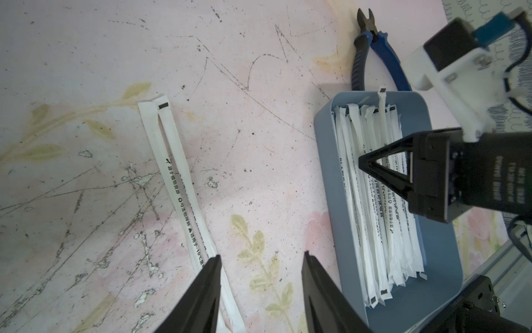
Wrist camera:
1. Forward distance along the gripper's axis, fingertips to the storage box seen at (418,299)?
about 8.2 cm
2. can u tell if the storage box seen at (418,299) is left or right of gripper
right
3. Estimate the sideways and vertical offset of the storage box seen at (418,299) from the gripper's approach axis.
right by 20.8 cm / down by 17.6 cm
